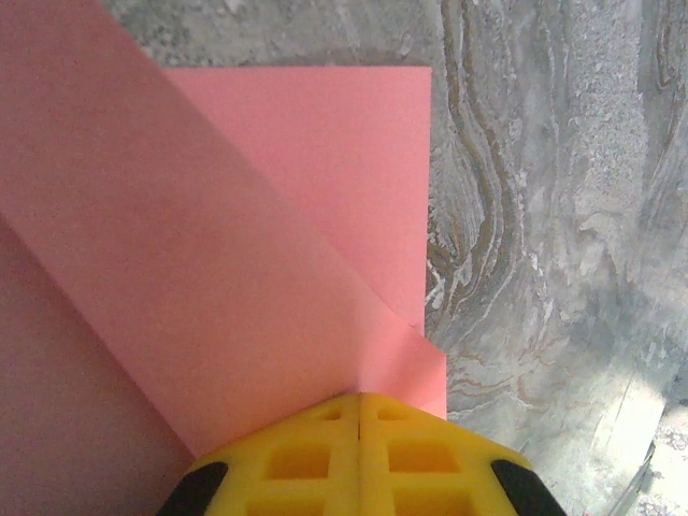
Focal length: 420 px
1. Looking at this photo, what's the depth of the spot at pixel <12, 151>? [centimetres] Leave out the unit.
4.2
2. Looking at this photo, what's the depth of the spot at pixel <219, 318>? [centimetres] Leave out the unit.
6.3
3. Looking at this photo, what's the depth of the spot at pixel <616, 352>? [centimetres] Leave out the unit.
25.7
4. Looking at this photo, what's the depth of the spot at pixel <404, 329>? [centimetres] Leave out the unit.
9.6
